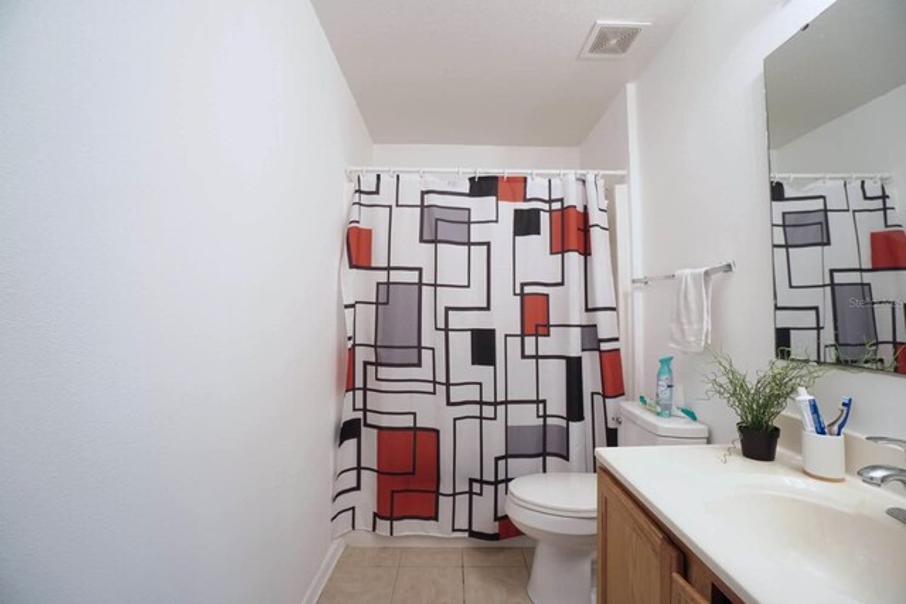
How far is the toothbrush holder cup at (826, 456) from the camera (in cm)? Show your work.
Edge pixels: (825, 434), (825, 480)
Actual span across the line of sight ≈ 10.6 cm
Apparent span = 480 - 434 = 46 px
Focal length ≈ 350 px
Distance from the camera = focal length · actual span / apparent span = 350 · 10.6 / 46 = 80.7 cm
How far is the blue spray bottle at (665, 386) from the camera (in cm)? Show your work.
Edge pixels: (666, 356), (663, 417)
Actual span across the line of sight ≈ 24.3 cm
Apparent span = √((666 - 663)² + (417 - 356)²) = 61 px
Distance from the camera = focal length · actual span / apparent span = 350 · 24.3 / 61 = 139.4 cm
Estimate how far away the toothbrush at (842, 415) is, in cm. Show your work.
Edge pixels: (848, 397), (831, 435)
Actual span across the line of sight ≈ 9.8 cm
Apparent span = √((848 - 831)² + (435 - 397)²) = 42 px
Distance from the camera = focal length · actual span / apparent span = 350 · 9.8 / 42 = 81.7 cm
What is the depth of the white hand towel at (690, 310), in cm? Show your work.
Edge pixels: (691, 268), (690, 353)
Actual span across the line of sight ≈ 30.7 cm
Apparent span = √((691 - 690)² + (353 - 268)²) = 85 px
Distance from the camera = focal length · actual span / apparent span = 350 · 30.7 / 85 = 126.4 cm
